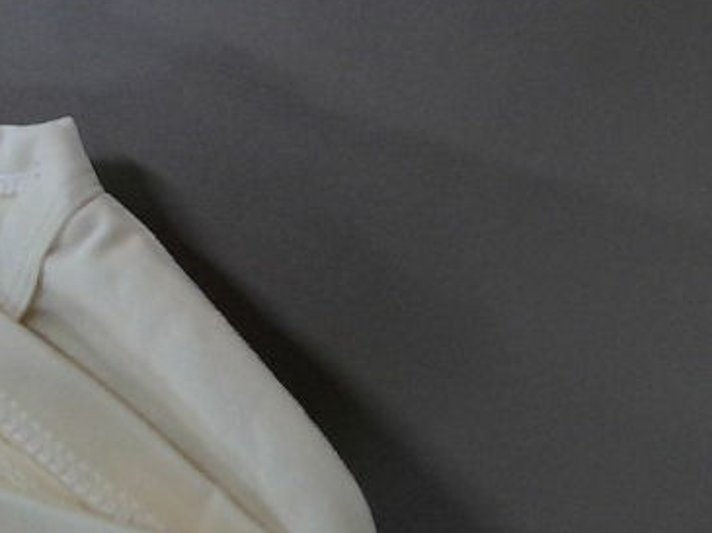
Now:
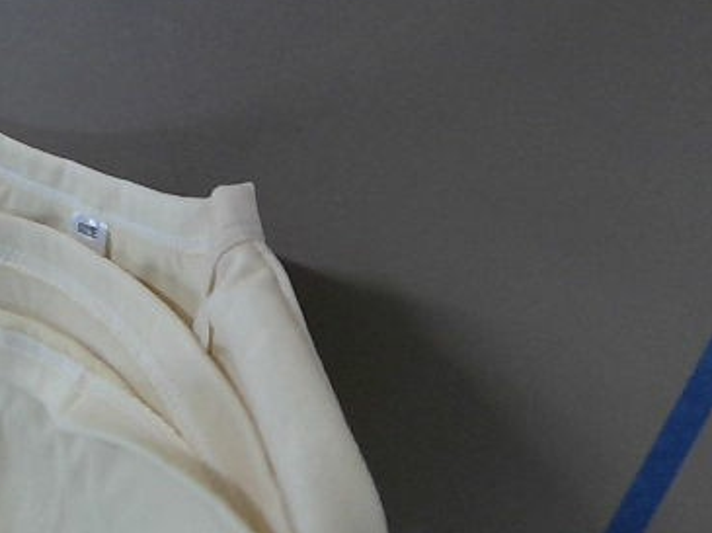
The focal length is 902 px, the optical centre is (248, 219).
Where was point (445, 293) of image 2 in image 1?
[431, 271]
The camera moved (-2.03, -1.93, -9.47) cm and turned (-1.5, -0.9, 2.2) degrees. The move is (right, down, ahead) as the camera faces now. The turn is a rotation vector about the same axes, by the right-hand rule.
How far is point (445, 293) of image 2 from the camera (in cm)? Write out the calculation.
In image 1: (431, 271)
Lens distortion: small
Corrected for the turn = (431, 271) rotated by (1.5, 0.9, -2.2) degrees = (447, 240)
Disparity in y = 240 - 293 = -53 px
Pixels from centre = 240 - 219 = 21 px
Depth = (focal length · move down - pixels from centre · move ahead) / disparity = (902 · (-1.93) - 21 · (-9.47)) / (-53) = (-1740.86 - (-198.87)) / (-53) = -1541.99 / (-53) = 29.1 cm
